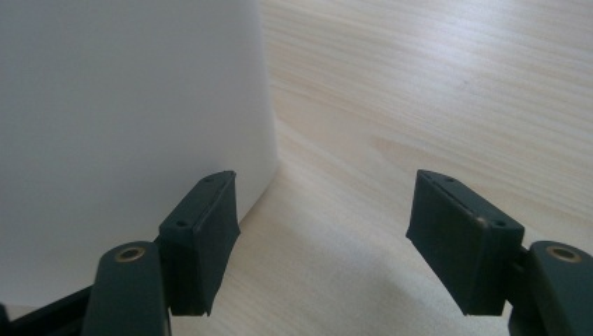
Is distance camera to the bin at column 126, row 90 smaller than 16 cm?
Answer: yes
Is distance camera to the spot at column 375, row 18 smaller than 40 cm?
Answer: yes
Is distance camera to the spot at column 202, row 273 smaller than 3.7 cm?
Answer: no
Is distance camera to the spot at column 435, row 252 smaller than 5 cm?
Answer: no
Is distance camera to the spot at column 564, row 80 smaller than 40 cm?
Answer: yes
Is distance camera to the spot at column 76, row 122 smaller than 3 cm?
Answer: no
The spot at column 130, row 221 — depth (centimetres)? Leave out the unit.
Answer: 7.7
